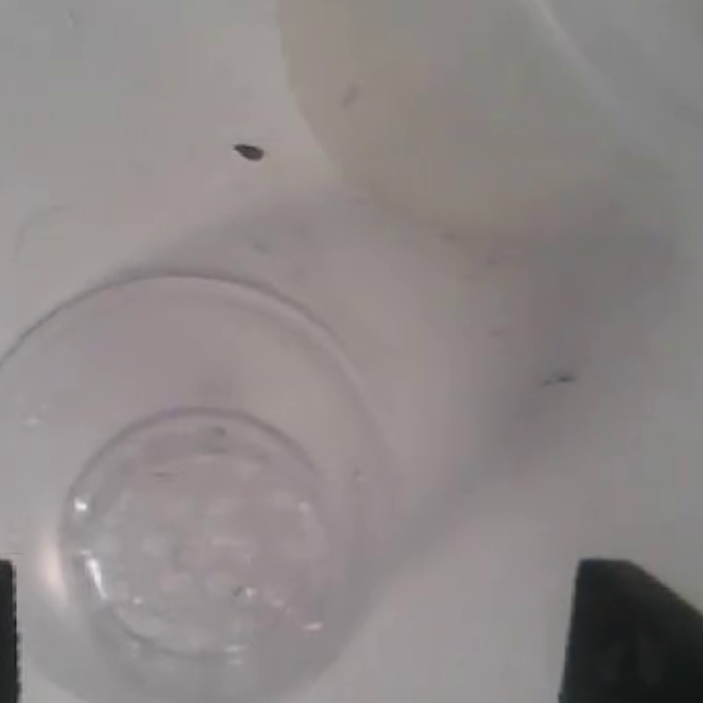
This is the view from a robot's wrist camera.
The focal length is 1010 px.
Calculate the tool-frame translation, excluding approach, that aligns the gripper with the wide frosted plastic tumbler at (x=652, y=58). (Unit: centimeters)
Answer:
The gripper should go 8.3 centimeters to the right and 5.1 centimeters up.
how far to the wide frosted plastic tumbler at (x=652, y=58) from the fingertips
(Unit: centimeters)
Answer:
I estimate 16.9 centimeters.
